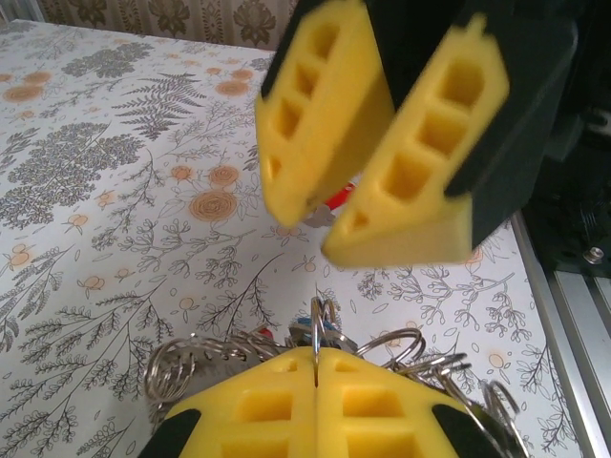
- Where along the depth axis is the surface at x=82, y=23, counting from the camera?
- 63.3 cm
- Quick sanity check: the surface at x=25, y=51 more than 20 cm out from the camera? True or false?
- True
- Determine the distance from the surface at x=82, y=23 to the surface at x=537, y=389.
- 80.7 cm
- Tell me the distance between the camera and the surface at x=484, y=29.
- 7.8 cm
